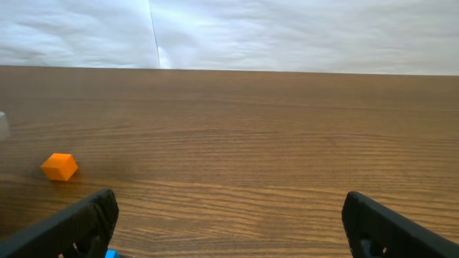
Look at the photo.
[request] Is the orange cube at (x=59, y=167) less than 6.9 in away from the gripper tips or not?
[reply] no
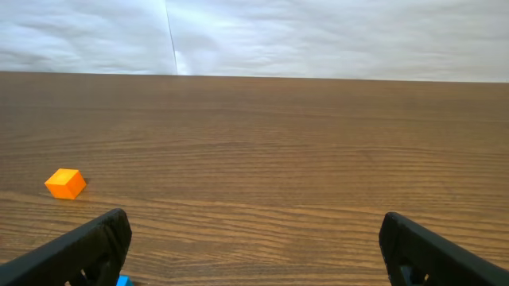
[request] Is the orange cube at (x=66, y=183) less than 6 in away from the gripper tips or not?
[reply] no
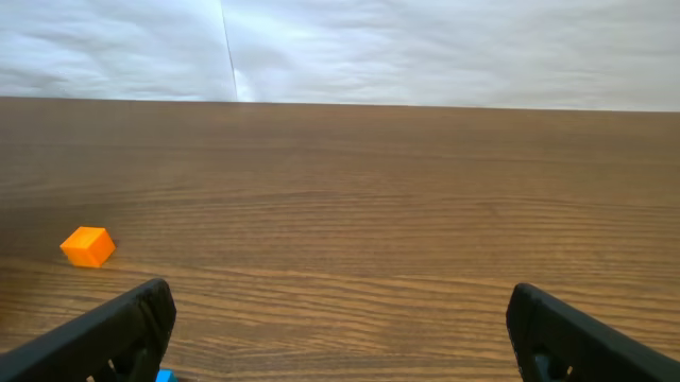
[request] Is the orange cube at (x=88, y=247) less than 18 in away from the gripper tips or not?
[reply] yes
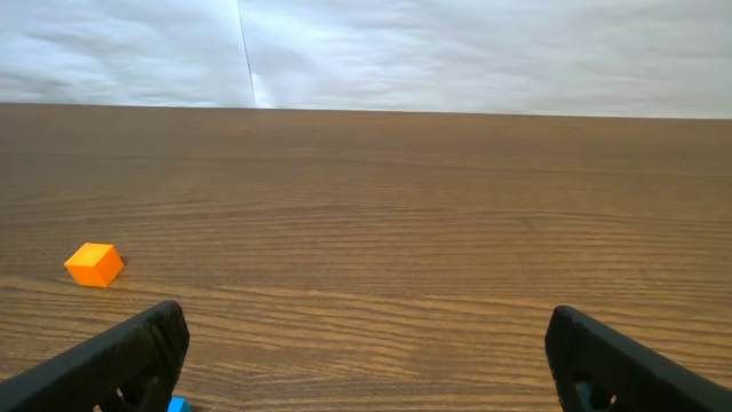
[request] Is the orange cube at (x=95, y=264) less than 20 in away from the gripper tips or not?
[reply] yes
